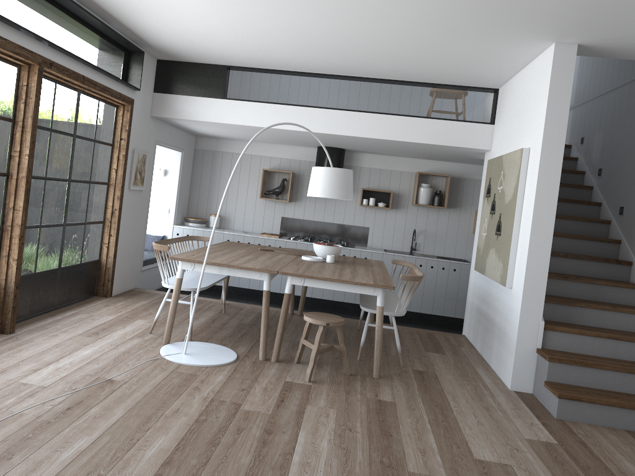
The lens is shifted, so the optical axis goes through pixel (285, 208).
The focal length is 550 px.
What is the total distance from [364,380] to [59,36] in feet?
12.8

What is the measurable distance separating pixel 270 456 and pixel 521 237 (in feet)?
9.70

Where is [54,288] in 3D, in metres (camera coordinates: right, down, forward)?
(-2.23, 0.77, 5.27)

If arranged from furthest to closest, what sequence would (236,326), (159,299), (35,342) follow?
(159,299) → (236,326) → (35,342)

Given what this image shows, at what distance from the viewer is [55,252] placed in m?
5.21

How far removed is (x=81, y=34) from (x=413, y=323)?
5.35 meters

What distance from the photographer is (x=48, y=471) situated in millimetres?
2465

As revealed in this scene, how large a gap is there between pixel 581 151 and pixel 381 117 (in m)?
2.56

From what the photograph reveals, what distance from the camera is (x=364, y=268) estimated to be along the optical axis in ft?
17.5

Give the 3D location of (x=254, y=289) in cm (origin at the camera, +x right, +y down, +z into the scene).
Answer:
(-45, 116, 790)

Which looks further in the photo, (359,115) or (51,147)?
(359,115)

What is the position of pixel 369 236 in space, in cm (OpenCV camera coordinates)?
(127, 42, 824)

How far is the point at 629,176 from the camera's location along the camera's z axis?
544cm

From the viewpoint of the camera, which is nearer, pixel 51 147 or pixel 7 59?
pixel 7 59

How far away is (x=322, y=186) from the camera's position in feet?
16.8

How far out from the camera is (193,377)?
3899 mm

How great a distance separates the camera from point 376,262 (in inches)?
240

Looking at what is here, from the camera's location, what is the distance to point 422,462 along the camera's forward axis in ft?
9.84

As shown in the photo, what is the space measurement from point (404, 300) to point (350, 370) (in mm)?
1049

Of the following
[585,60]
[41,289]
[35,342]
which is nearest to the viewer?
[35,342]

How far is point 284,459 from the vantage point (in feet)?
9.32

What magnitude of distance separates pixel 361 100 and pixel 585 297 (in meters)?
3.15

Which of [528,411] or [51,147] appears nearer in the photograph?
[528,411]
